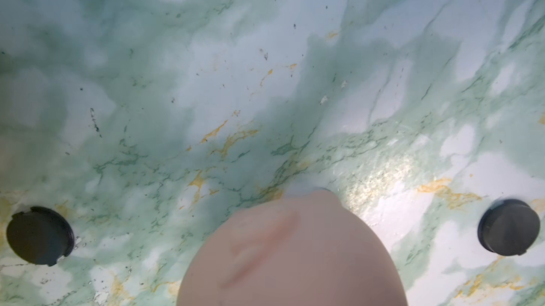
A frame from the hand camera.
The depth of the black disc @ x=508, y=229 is 15.9 centimeters.
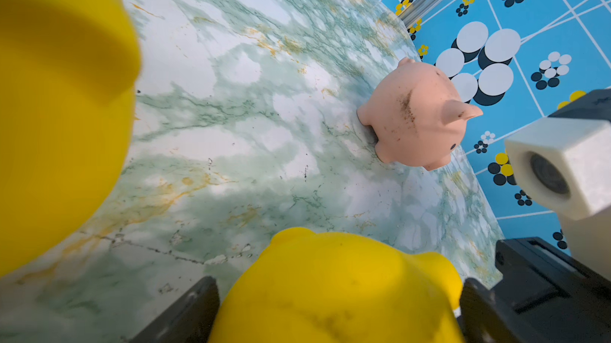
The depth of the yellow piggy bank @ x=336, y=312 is 7.3 centimeters.
